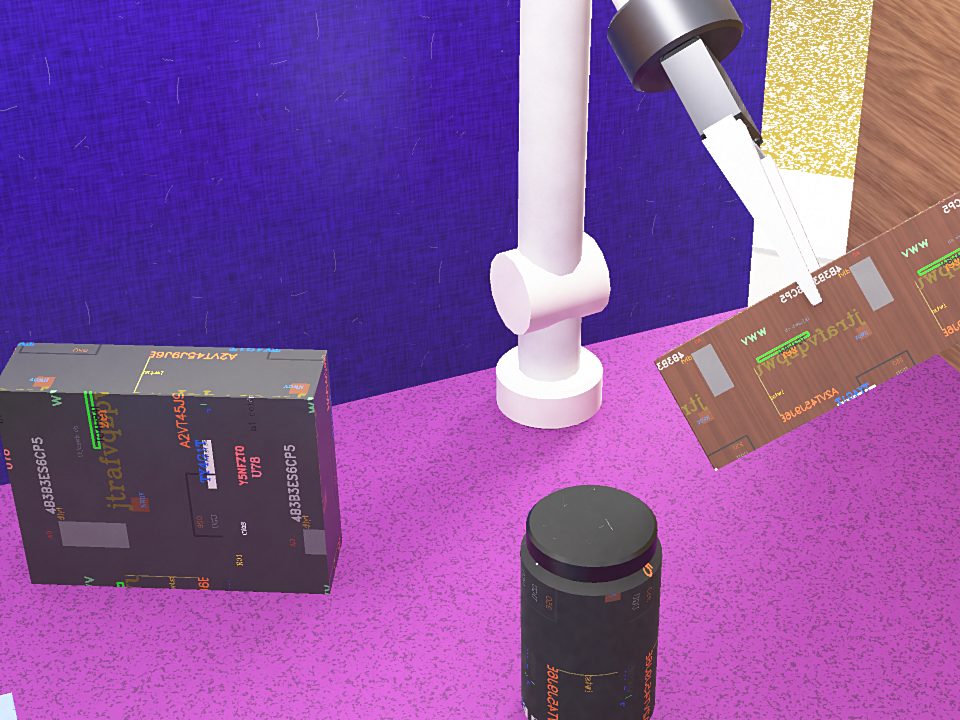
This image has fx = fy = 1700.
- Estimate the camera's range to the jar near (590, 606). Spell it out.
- Ninety-five centimetres.
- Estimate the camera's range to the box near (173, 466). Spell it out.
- One hundred nine centimetres.
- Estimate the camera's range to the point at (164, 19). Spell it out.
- One hundred thirty-three centimetres.
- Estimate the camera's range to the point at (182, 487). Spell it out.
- One hundred ten centimetres.
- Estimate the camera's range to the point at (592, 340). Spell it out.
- One hundred sixty-five centimetres.
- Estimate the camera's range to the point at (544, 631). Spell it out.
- Ninety-eight centimetres.
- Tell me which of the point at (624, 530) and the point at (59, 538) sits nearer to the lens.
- The point at (624, 530).
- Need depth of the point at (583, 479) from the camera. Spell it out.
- One hundred twenty-four centimetres.
